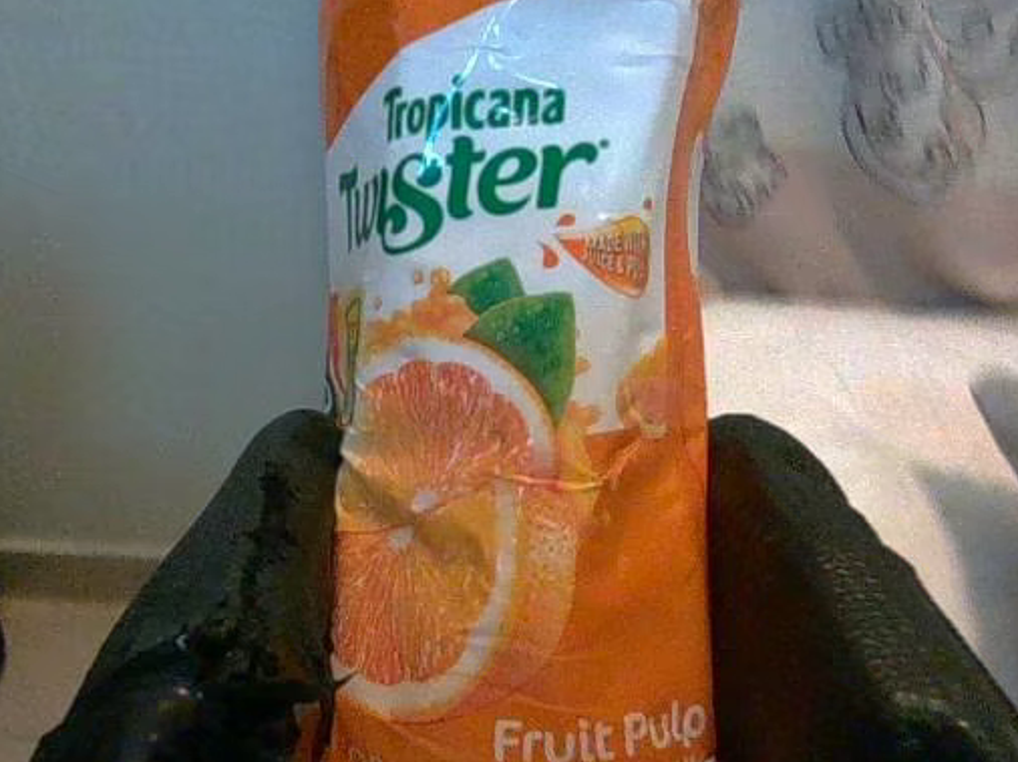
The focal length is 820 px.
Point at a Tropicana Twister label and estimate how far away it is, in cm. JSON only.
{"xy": [518, 395], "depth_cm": 7.8}
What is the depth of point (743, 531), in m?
0.080
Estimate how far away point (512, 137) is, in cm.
7.9
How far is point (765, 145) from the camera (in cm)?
47.9
